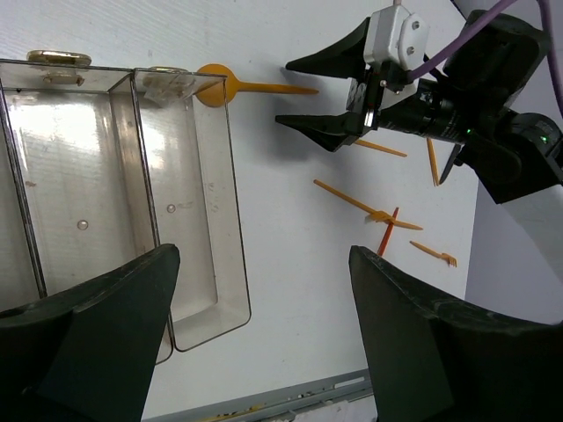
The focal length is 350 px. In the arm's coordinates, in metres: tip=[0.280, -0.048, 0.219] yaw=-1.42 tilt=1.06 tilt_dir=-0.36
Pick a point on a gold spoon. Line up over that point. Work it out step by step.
Gold spoon: at (212, 96)
Going straight down, the gripper lands at: (117, 230)
Offset right in the image: about 0.083 m
Offset up in the image: about 0.131 m
Image right, in the arm's axes = (cos(yaw), sin(yaw)) = (cos(-1.42), sin(-1.42)) = (0.150, -0.989)
Image up, in the arm's axes = (-sin(yaw), cos(yaw)) = (0.989, 0.150)
Move = offset right * image right + offset up * image up = 0.083 * (0.150, -0.989) + 0.131 * (0.989, 0.150) = (0.142, -0.062) m
New position = tip + move = (0.280, -0.048) + (0.142, -0.062) = (0.422, -0.110) m
Distance to move = sqrt(0.142^2 + (-0.062)^2) = 0.155 m
Lined up before the move (within 0.02 m)? 0.155 >= 0.02, so no
